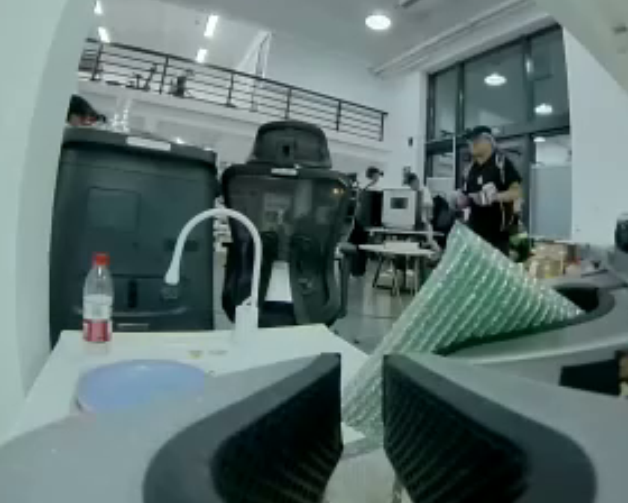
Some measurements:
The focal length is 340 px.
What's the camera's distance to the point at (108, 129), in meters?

0.899 m

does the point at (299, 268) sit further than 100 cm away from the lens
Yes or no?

yes

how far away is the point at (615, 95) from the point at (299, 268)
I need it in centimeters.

507.0 cm

